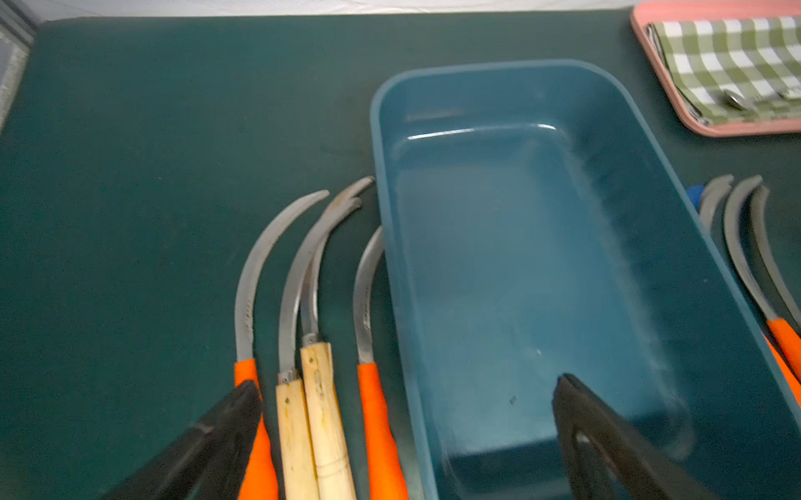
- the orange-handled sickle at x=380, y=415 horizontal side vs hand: left
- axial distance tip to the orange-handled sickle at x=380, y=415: 3.1 inches
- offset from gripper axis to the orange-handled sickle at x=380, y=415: left: 0.5 inches; down: 4.9 inches
